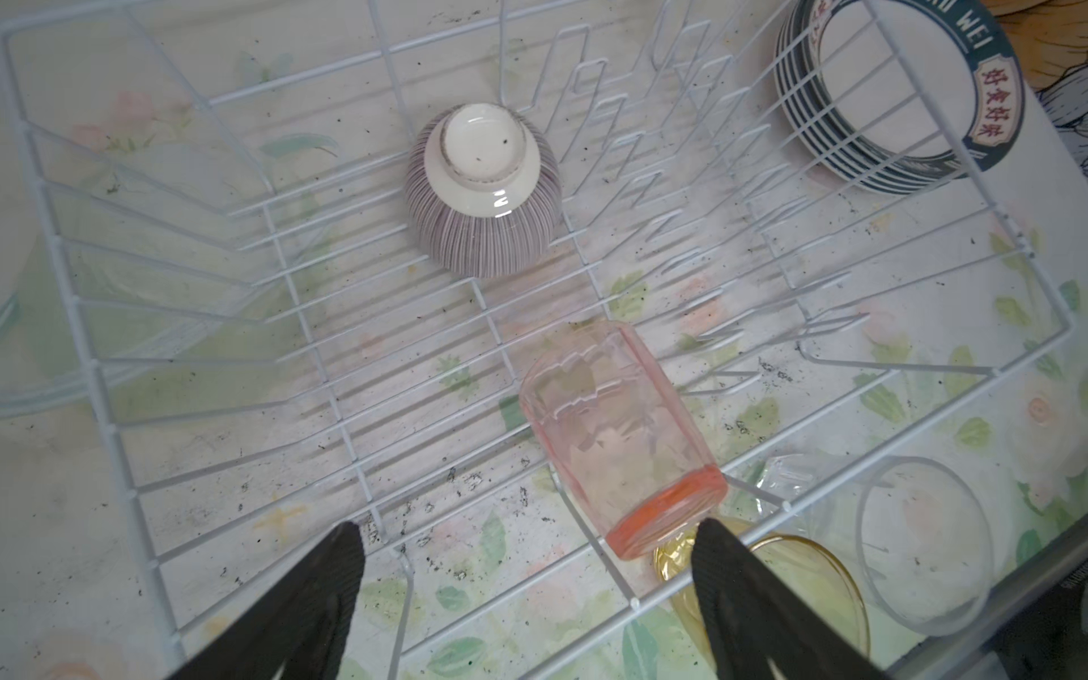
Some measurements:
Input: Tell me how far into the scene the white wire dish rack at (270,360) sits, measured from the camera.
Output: Approximately 10.4 in.
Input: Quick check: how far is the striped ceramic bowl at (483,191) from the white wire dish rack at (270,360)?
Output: The distance is about 7.2 in.
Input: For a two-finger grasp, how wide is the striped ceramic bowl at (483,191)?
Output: 3.8 in wide.
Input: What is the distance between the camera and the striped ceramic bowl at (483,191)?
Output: Its depth is about 8.7 in.
